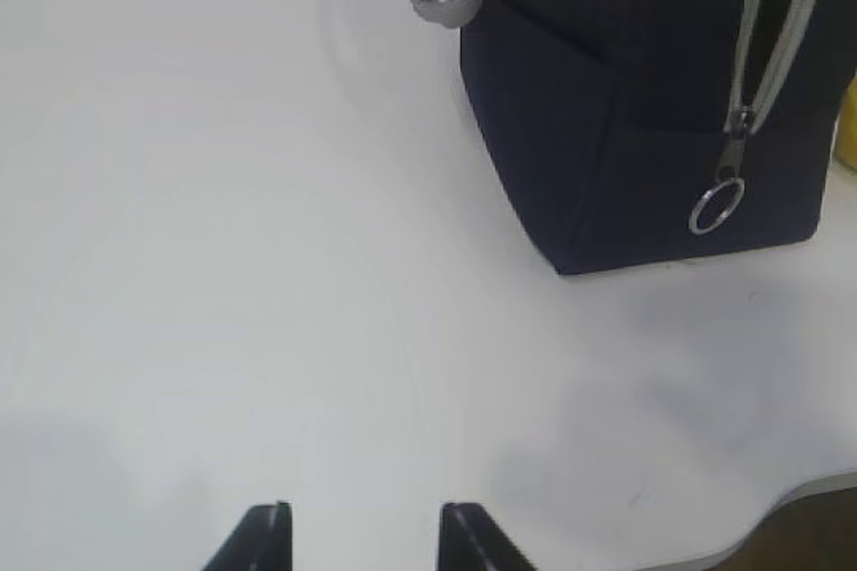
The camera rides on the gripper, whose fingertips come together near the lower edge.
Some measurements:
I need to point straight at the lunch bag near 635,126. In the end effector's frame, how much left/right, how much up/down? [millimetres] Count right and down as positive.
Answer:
(119, -43)
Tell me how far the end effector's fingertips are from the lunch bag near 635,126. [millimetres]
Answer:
280
